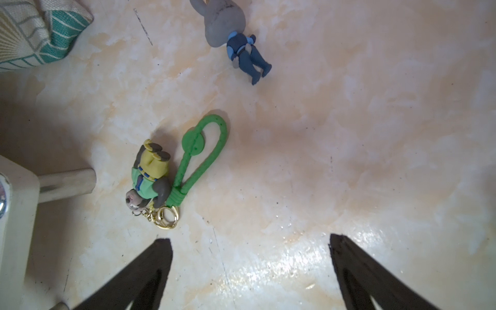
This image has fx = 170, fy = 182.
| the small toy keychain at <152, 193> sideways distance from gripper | left 8.9 cm |
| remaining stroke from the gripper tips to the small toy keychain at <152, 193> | 6.2 cm |
